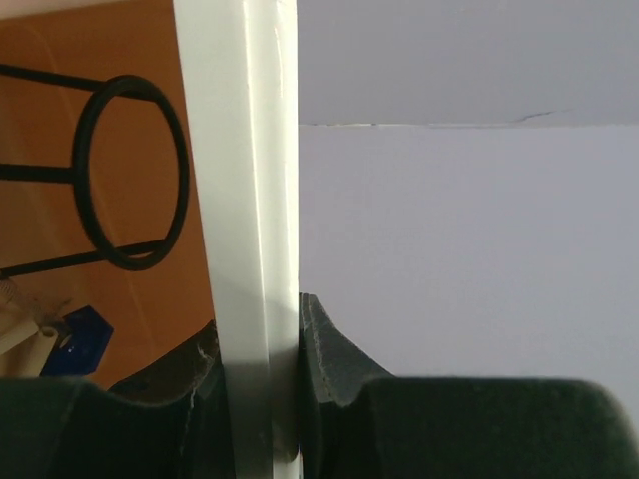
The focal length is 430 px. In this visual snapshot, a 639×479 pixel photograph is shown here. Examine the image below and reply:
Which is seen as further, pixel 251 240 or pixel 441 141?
pixel 441 141

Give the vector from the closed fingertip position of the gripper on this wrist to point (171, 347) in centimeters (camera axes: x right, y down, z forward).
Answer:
(-10.6, 6.9, 20.0)

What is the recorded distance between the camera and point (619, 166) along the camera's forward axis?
575 millimetres

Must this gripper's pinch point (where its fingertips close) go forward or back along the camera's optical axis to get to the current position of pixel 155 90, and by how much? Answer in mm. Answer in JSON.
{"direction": "forward", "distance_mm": 38}

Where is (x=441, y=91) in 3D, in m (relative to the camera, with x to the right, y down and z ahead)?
(0.154, -0.187, 0.556)

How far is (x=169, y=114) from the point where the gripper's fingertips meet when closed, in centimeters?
11.0

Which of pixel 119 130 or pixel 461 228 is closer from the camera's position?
pixel 119 130

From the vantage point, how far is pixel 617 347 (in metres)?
0.529

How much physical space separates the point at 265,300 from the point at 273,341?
11 millimetres

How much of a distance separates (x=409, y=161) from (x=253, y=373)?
0.573m

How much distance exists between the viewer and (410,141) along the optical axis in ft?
2.082

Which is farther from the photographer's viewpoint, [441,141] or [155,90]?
[441,141]

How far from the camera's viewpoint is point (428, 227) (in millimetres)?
600

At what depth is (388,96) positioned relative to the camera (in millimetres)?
576

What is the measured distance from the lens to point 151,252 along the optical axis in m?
0.199

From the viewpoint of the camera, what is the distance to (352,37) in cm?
46.9

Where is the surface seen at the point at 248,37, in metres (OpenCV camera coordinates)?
(-0.010, -0.030, 0.063)

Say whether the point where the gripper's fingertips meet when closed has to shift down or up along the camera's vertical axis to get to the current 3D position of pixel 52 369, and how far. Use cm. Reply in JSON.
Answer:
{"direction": "down", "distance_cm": 6.1}

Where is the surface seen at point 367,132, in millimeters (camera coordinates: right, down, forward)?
(71, -159, 649)

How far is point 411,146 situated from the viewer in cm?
63.2

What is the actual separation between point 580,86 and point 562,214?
156 mm

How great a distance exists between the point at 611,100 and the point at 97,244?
1.995 feet

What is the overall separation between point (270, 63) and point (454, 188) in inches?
22.65

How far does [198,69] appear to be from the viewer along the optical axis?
0.210 ft

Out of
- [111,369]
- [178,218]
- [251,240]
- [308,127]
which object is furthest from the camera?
[308,127]

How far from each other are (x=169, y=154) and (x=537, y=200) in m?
0.508

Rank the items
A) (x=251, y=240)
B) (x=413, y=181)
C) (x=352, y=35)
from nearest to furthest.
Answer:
1. (x=251, y=240)
2. (x=352, y=35)
3. (x=413, y=181)
